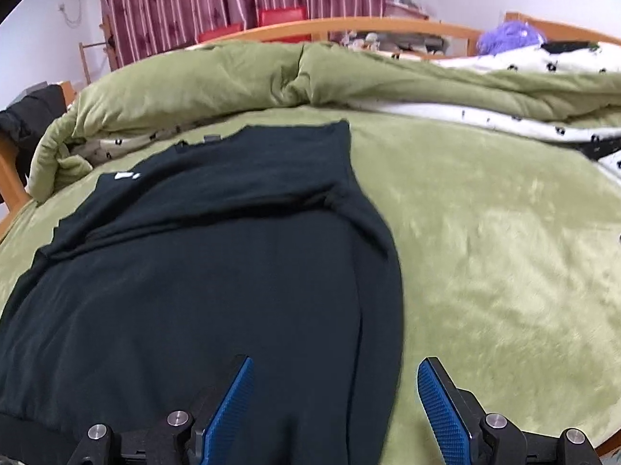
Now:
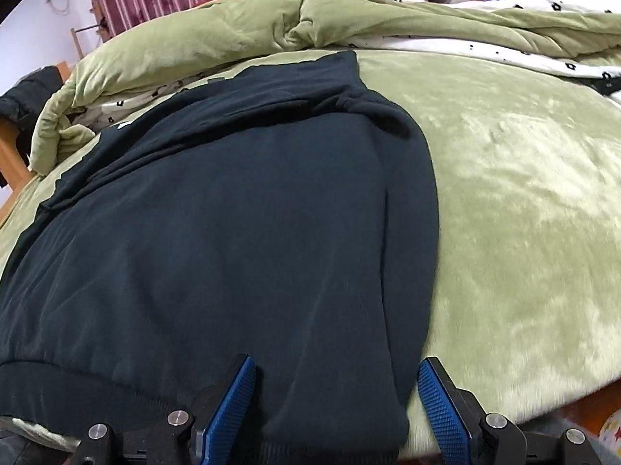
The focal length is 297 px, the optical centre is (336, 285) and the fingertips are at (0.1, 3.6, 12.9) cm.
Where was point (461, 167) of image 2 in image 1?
[432, 292]
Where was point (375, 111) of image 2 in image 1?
[359, 221]
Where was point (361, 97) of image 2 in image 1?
[347, 199]
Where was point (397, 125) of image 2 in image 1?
[377, 242]
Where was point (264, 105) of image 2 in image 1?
[255, 198]
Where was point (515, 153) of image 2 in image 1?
[487, 267]
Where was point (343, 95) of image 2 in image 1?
[331, 193]
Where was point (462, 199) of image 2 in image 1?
[427, 330]
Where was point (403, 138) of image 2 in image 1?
[381, 255]
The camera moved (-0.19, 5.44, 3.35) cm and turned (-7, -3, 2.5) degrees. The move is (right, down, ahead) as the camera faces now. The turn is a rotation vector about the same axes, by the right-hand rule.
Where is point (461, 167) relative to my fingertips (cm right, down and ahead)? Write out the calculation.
Same point in image 1: (432, 292)
Lens distortion: too large to triangulate
Depth by eye ≈ 17.6 cm
Right of the camera ≈ 8.5 cm
Down from the camera ≈ -8.0 cm
From the fingertips = (right, down, depth) - fingertips = (8.5, -8.0, 17.6) - (0.1, 3.6, 12.9) = (8.4, -11.6, 4.7) cm
If I closed now, would that point be between the fingertips? no
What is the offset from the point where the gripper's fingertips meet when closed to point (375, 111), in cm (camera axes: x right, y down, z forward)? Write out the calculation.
Same point in image 1: (359, 221)
Lens distortion: too large to triangulate
Depth by eye ≈ 20.8 cm
Right of the camera ≈ 3.2 cm
Down from the camera ≈ -14.1 cm
From the fingertips = (right, down, depth) - fingertips = (3.2, -14.1, 20.8) - (0.1, 3.6, 12.9) = (3.1, -17.7, 7.9) cm
If I closed now, would that point be between the fingertips? no
